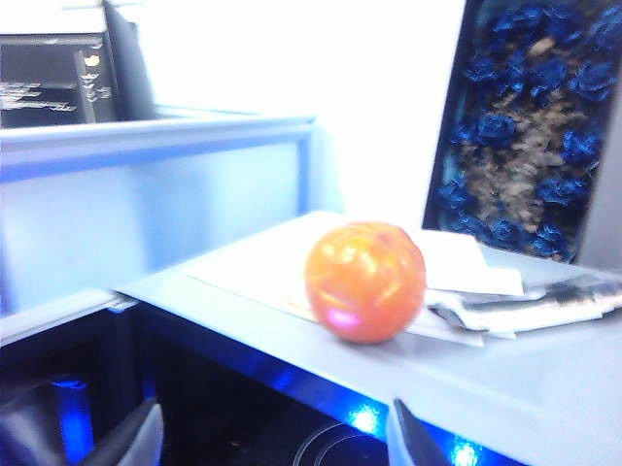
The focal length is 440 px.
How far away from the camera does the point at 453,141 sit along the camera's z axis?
0.662m

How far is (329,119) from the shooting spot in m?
0.902

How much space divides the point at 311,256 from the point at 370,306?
0.167 ft

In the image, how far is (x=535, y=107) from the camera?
61.6 centimetres

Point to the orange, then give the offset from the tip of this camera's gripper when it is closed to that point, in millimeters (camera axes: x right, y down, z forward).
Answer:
(366, 282), offset (37, -9, 152)

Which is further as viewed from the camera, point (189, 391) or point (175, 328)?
point (189, 391)

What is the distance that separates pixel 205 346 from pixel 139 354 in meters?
0.078

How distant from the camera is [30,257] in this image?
1.583 feet

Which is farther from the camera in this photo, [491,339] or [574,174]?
[574,174]

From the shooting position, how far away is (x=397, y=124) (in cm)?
82.7

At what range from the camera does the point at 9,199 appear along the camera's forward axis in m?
0.451

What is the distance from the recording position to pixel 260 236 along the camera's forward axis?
45.7 cm

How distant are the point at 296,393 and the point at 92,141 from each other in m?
0.398

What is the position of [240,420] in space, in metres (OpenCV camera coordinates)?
(-0.083, 0.207, 0.486)

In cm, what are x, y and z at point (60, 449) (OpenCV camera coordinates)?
(-18.7, 16.0, 32.3)

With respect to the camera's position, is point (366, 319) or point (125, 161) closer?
point (366, 319)

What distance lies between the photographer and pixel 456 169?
66.0 cm

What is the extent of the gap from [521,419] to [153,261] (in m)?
0.530
